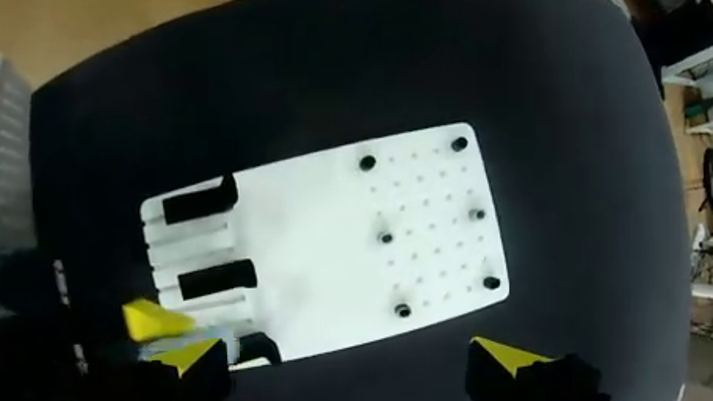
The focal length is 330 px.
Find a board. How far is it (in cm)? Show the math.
Position in the image: (351, 238)
Edge pixels: (302, 156), (350, 346)
Apparent size = √((350 − 302)² + (346 − 156)²) = 196 px
Real size ≈ 15.8 cm
Distance = focal length × real size / apparent size = 330 × 15.8 / 196 = 26.6 cm
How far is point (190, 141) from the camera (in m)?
0.254
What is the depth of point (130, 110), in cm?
24.9
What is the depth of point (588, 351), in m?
0.286
